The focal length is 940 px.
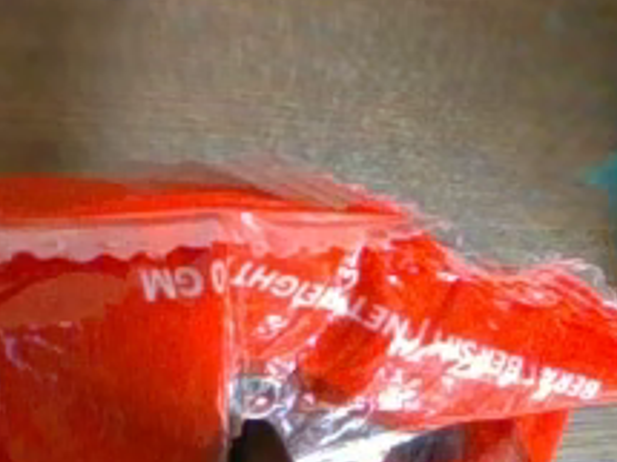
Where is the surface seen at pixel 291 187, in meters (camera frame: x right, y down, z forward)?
(-0.004, -0.009, 0.187)

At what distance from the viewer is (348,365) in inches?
3.87

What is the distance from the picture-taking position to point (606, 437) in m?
0.24

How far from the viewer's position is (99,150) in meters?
0.17

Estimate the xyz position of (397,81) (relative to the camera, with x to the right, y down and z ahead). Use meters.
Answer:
(0.017, -0.031, 0.195)

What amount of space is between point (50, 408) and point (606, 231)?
0.18 metres

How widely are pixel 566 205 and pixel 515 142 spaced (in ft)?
0.07

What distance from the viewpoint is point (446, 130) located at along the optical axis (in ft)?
0.67

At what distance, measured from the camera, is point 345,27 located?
0.19 metres

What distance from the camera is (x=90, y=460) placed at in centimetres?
6.9

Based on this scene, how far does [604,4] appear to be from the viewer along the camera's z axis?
0.22m

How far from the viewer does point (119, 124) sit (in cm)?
16.7

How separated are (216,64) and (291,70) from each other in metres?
0.02

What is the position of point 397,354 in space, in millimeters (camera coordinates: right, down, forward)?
(9, 13, 102)

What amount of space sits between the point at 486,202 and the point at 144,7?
8.9 centimetres

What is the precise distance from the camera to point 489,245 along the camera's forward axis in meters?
0.21

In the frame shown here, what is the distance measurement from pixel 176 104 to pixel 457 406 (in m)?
0.09
